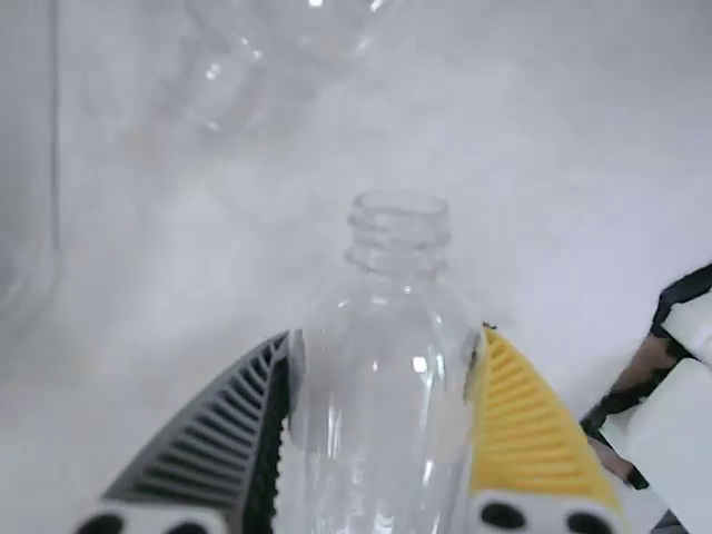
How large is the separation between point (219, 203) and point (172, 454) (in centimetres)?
6.3

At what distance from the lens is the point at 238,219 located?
0.130m

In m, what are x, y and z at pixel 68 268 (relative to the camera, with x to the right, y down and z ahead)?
(-0.073, 0.000, 0.127)

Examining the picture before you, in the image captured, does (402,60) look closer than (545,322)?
Yes

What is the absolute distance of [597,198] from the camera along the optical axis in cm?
15.1

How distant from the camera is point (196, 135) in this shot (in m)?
0.118

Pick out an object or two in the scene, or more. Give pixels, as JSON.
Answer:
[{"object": "clear bottle", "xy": [384, 367]}]

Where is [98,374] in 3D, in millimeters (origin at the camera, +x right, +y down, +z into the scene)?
(-74, 30, 144)

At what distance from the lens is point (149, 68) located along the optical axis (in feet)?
0.356

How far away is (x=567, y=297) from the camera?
168mm

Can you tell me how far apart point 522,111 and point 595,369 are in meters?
0.106

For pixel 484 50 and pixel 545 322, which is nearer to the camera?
pixel 484 50

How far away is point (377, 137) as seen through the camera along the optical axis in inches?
5.00

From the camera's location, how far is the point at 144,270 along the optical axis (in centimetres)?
13.2

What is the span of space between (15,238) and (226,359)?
2.47 inches

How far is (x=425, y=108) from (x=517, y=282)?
0.065 metres

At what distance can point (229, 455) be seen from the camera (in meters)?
0.089
